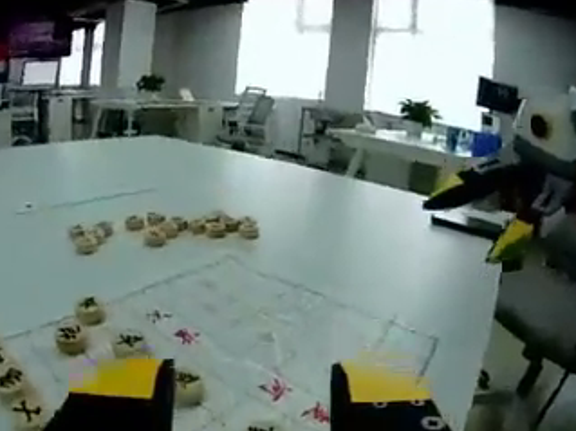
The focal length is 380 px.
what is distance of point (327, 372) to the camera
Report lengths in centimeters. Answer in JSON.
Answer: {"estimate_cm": 26.7}
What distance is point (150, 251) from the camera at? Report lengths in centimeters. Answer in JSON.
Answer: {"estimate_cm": 42.1}
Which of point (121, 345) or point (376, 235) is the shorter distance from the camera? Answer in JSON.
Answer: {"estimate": "point (121, 345)"}
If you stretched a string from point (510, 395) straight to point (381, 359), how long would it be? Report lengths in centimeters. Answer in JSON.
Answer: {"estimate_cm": 122.3}
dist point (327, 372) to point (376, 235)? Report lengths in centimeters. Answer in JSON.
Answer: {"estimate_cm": 33.1}
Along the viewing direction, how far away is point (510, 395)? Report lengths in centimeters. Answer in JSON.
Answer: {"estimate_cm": 109.7}
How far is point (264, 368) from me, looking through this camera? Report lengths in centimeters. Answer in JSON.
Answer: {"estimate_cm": 26.2}
